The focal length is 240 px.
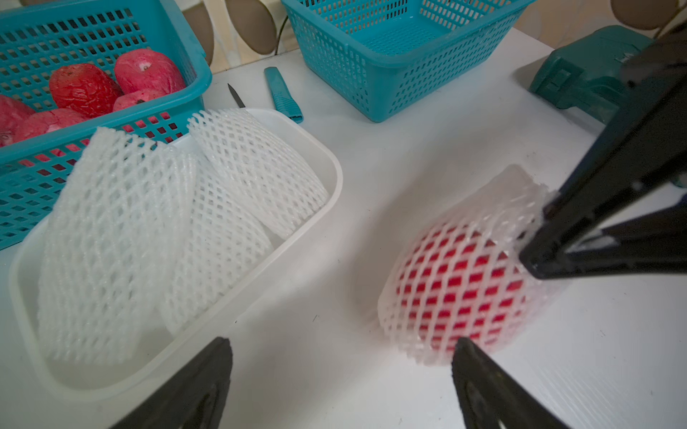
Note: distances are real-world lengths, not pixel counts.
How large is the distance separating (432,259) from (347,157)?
0.631 ft

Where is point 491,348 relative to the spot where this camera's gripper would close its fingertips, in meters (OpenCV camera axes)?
(0.092, 0.028, 0.053)

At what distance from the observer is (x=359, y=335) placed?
21.1 centimetres

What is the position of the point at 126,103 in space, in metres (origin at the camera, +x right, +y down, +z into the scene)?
(-0.227, -0.108, 0.252)

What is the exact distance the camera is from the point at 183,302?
174mm

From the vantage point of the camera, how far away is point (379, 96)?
11.94 inches

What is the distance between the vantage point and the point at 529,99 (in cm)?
38.3

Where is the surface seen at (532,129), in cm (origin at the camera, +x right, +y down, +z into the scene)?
(27.6, -11.5, 34.8)

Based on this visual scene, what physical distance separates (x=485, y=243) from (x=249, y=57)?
19.43 inches

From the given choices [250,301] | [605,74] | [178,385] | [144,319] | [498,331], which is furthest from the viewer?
[605,74]

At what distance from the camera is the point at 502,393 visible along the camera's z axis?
0.067 meters

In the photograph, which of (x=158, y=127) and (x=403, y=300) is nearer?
(x=403, y=300)

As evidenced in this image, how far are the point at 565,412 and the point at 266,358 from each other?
9.50 inches

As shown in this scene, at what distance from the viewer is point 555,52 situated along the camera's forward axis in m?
0.355

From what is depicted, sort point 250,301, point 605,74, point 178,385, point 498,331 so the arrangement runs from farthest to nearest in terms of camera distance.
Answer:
point 605,74 → point 250,301 → point 498,331 → point 178,385

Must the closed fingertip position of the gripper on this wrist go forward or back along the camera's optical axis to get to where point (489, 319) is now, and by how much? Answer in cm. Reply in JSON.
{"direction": "forward", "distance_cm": 4.3}

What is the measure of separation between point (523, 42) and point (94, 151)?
66.8cm

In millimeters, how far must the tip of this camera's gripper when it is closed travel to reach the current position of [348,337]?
126

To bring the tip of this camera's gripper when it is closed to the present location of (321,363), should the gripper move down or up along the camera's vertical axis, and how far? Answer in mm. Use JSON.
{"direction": "down", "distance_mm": 67}

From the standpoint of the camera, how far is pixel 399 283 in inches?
6.62

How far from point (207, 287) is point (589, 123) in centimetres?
53.2

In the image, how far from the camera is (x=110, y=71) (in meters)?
0.345

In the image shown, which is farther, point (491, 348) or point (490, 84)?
point (490, 84)

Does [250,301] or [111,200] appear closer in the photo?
[111,200]

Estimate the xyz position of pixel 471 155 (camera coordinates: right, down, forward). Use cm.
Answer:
(17.2, -7.2, 32.0)

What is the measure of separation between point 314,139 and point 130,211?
0.506 ft

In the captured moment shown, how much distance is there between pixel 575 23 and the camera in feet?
1.568
